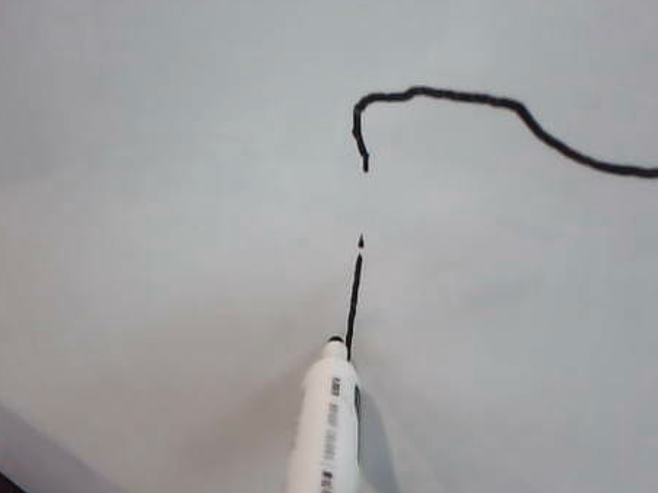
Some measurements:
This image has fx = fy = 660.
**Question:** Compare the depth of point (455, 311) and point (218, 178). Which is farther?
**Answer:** point (218, 178)

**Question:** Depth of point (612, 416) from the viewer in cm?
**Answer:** roughly 14.6 centimeters

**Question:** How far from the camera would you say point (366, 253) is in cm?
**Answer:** roughly 17.6 centimeters

